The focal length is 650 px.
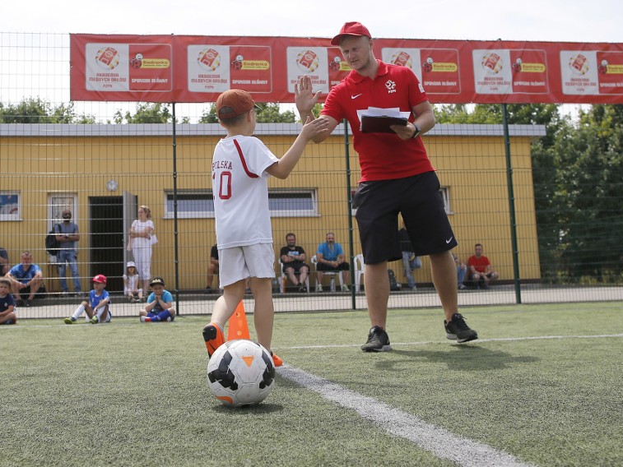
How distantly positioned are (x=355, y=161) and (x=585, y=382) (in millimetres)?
7177

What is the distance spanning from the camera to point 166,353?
4246 mm

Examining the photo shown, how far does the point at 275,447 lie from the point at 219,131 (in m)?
8.86

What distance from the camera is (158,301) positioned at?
25.9 ft

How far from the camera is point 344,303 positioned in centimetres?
926

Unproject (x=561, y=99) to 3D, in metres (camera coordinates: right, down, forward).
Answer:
(3.79, -2.04, 9.70)

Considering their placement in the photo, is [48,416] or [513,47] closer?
[48,416]

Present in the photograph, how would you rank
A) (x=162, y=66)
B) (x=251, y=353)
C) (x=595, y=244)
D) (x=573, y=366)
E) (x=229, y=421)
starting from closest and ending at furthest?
(x=229, y=421), (x=251, y=353), (x=573, y=366), (x=162, y=66), (x=595, y=244)

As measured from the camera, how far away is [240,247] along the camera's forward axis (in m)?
3.39

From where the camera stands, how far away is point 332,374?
3.17 metres

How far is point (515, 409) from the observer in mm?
2205

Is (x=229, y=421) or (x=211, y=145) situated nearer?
(x=229, y=421)

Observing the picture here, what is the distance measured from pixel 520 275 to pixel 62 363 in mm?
7556

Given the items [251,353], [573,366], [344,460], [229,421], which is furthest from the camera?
[573,366]

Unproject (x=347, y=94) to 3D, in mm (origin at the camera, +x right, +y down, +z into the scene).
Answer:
(249, -958, 4430)

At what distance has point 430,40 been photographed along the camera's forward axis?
9421 millimetres

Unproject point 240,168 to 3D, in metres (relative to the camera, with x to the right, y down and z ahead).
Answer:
(-0.37, -0.34, 3.37)

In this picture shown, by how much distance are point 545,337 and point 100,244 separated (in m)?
6.86

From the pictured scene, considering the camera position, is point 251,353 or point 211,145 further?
point 211,145

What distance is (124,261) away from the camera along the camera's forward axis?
963 cm

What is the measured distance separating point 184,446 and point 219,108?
6.80 feet

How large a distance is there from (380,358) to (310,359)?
0.41m

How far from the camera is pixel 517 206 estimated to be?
1092 cm
